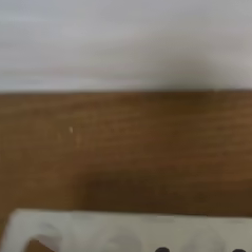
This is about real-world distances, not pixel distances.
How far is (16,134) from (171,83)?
5.06 inches

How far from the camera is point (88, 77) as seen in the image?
295 mm

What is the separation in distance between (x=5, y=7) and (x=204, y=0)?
0.427 ft

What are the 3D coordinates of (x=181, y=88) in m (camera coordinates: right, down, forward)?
(0.048, -0.032, 0.285)

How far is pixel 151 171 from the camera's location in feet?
0.82

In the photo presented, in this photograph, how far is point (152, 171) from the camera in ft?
0.82

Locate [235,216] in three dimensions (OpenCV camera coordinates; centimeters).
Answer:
(7.4, 6.1, 21.8)

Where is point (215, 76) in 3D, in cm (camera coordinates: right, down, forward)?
(7.2, -4.0, 26.7)

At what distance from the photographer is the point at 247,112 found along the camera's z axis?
26.2cm

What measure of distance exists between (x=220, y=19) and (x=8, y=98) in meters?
0.19

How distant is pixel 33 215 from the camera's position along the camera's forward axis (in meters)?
0.14

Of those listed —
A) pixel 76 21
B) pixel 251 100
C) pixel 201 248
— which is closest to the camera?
pixel 201 248

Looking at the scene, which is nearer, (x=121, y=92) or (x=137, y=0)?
(x=137, y=0)

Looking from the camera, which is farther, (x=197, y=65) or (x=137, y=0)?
(x=197, y=65)

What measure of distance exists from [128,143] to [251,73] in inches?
4.38

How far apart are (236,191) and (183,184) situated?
0.123 ft

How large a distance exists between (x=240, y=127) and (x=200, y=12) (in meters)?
0.09

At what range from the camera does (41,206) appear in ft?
0.83

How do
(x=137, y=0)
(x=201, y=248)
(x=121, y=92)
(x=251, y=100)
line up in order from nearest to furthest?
1. (x=201, y=248)
2. (x=137, y=0)
3. (x=251, y=100)
4. (x=121, y=92)

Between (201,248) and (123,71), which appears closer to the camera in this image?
(201,248)

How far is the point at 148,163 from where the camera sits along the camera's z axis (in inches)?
10.01

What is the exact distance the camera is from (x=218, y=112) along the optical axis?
0.27m

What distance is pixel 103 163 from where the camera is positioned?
26.1cm
